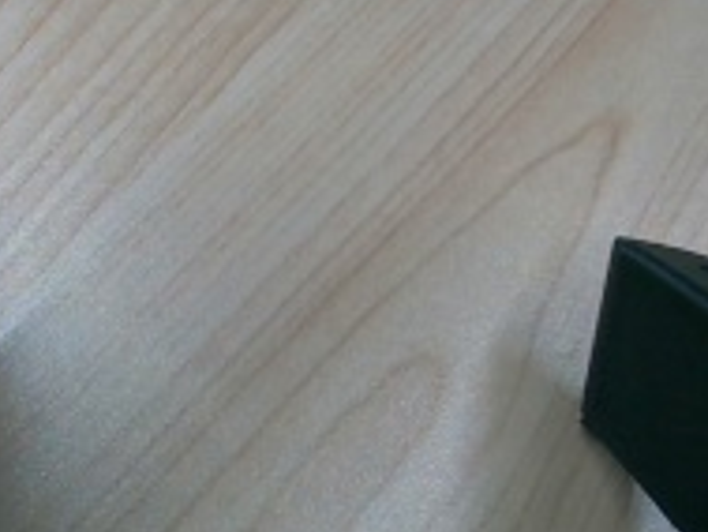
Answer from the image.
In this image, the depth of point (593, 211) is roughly 5 inches.
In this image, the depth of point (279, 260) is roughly 4 inches.
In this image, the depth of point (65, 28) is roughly 5 inches.
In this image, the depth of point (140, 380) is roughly 4 inches.
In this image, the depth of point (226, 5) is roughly 5 inches.
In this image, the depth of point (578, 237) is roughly 5 inches.
